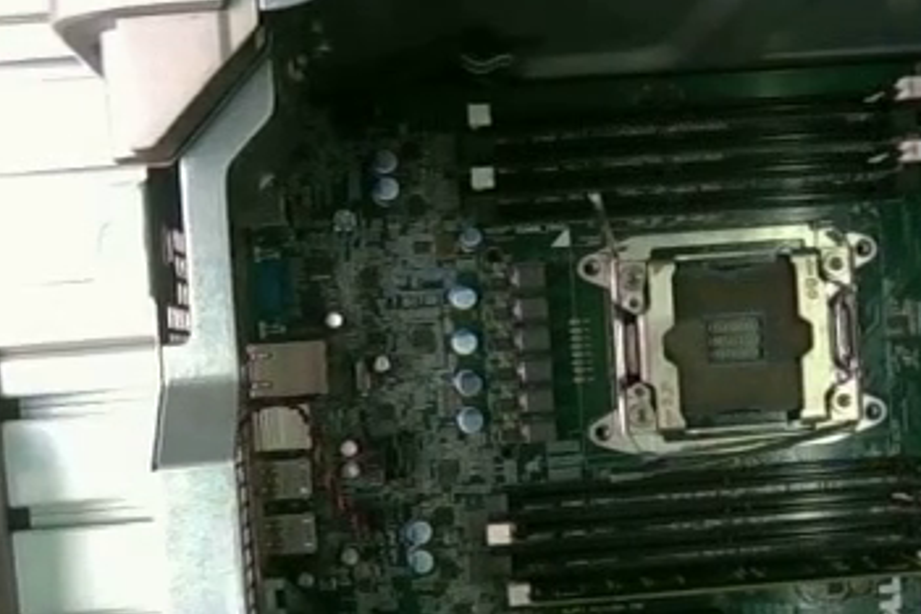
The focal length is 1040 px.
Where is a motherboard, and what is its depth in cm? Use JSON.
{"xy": [701, 402], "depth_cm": 35.0}
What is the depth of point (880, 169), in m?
0.347
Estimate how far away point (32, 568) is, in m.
0.371
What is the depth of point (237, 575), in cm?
20.3
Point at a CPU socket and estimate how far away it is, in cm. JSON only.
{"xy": [738, 350], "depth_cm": 34.9}
